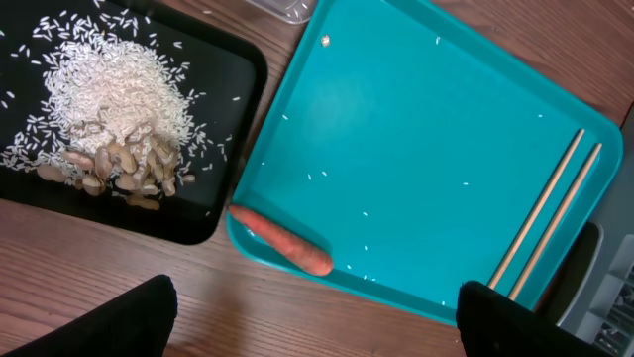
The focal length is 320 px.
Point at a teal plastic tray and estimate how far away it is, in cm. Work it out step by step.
Pixel: (419, 130)
Opposite edges: (372, 299), (487, 40)
Span in the image = √((487 − 372)² + (299 − 40)²) = 283 px
Physical span ≈ 30.2 cm
Distance from the camera = focal length × physical span / span in the image = 320 × 30.2 / 283 = 34.1 cm
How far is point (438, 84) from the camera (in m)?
0.334
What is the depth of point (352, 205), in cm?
34.9
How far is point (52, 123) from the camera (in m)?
0.277
